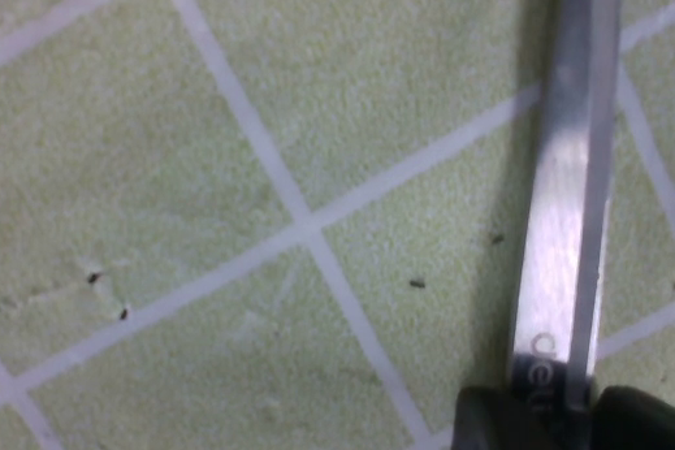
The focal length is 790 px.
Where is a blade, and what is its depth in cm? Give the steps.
Location: (558, 304)
Opposite edges: (534, 190), (607, 197)
Apparent size = sqrt((607 - 534)^2 + (197 - 190)^2) = 73 px
Actual size ≈ 1.0 cm
Distance = focal length * actual size / apparent size = 790 * 1.0 / 73 = 10.8 cm
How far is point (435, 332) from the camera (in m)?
0.12
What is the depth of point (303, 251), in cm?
11.3
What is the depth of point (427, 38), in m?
0.11
